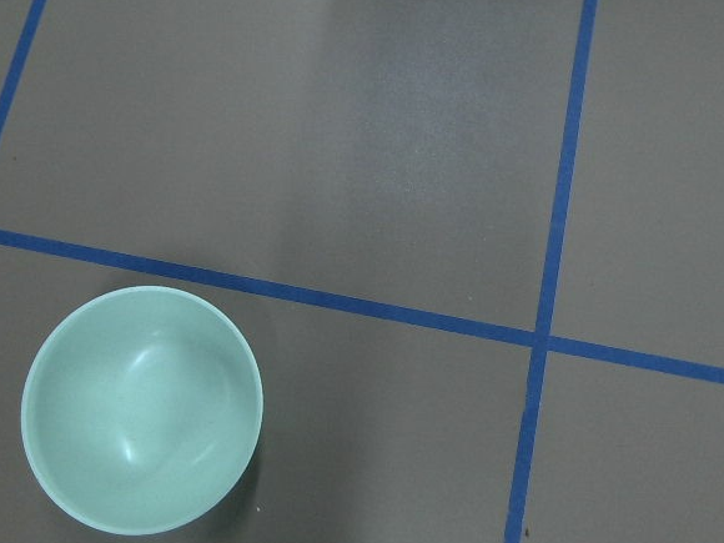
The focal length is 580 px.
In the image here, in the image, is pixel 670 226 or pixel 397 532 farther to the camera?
pixel 670 226

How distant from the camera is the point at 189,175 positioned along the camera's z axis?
0.40 meters

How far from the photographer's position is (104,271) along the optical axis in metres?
0.39

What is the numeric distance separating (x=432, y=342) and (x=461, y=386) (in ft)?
0.11

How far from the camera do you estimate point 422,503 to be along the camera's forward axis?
366mm

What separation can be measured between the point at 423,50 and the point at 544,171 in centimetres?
12.3

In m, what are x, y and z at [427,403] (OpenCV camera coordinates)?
(0.043, 0.086, 0.376)

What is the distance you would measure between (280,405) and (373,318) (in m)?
0.08

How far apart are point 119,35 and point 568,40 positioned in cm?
32.8

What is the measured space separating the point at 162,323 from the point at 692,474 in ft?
1.14

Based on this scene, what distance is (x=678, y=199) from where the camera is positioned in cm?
39.8

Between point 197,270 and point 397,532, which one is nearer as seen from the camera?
point 397,532

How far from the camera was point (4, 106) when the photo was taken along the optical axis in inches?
16.17

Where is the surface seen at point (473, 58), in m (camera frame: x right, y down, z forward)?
(0.081, -0.154, 0.416)

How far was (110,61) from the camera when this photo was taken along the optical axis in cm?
41.6

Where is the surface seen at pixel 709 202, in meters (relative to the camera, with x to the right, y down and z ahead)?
(0.239, -0.047, 0.398)

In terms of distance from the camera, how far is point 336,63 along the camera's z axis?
1.363 ft

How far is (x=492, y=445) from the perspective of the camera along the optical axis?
0.37 metres

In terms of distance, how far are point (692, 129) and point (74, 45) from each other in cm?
44.8

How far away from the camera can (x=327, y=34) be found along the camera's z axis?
41.9 centimetres
